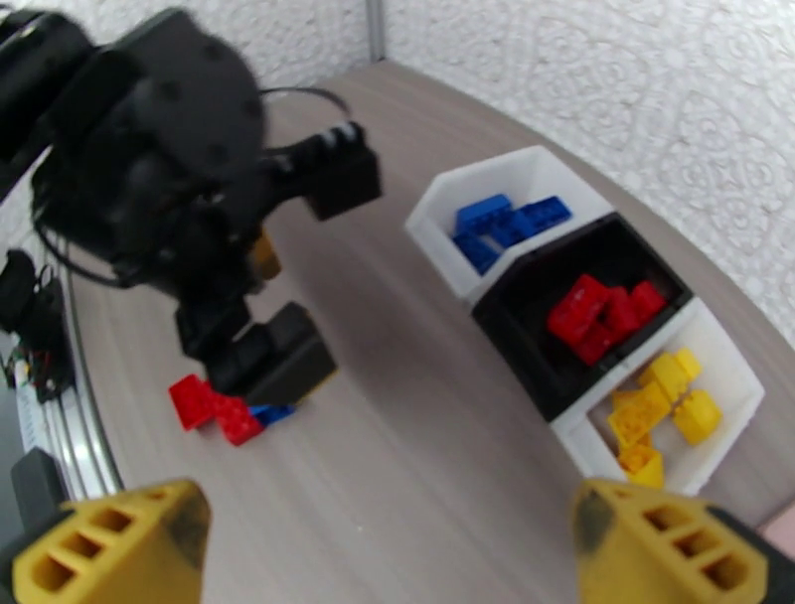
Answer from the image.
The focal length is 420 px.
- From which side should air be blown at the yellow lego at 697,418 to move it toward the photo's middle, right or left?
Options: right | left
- right
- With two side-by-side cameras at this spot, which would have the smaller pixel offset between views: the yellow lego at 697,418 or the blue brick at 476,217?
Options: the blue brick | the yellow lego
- the blue brick
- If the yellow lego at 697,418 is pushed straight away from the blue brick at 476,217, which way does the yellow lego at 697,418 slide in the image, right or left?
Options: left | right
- right
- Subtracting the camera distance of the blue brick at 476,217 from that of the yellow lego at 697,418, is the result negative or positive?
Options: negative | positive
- negative
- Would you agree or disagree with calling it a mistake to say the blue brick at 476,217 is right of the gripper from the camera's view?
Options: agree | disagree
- disagree
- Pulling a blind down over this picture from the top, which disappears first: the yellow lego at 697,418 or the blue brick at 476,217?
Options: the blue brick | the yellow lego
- the blue brick
